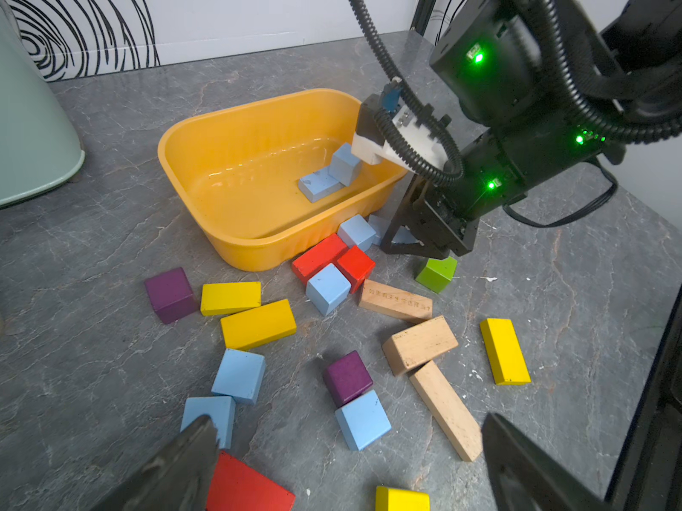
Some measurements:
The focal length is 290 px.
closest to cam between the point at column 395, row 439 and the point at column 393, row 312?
The point at column 395, row 439.

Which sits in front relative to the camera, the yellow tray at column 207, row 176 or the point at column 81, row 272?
The point at column 81, row 272.

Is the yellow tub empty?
No, there are light blue blocks inside it.

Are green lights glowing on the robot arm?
Yes, several green lights are lit on the black arm.

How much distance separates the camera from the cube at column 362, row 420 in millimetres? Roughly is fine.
About 213mm.

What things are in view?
A yellow tub, colored and plain wooden blocks, a black robot arm with a coiled cable, dark gripper fingers, and part of a pale green container on a grey surface.

